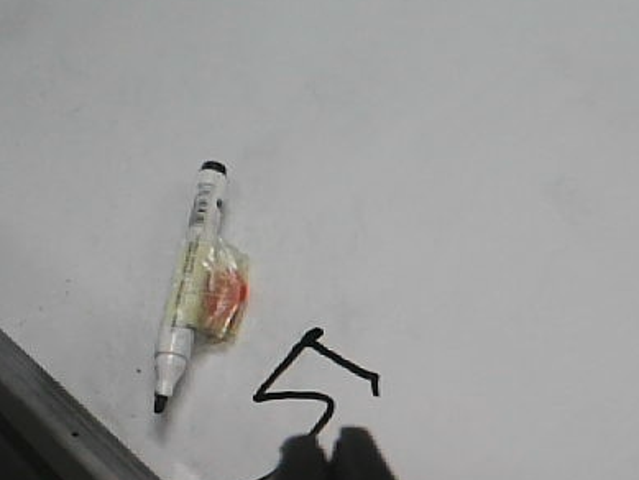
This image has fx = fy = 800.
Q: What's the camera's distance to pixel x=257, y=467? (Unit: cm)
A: It's about 33.5 cm away.
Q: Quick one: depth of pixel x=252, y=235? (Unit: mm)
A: Looks like 406 mm.
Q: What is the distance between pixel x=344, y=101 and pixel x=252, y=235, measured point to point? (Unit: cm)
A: Somewhere around 8.8 cm.
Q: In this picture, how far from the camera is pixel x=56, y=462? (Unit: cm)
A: It's about 38.0 cm away.
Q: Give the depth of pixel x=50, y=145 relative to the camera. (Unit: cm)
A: It's 51.2 cm away.
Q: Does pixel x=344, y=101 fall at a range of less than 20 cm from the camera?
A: No
